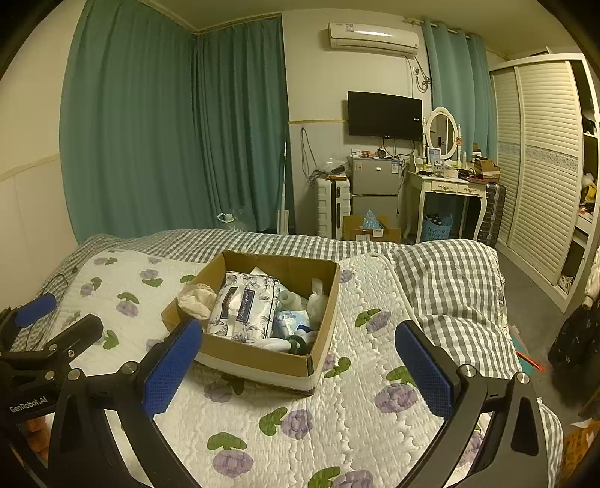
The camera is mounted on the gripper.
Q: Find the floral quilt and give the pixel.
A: (x=356, y=413)
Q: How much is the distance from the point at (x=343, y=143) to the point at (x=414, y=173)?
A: 0.71 metres.
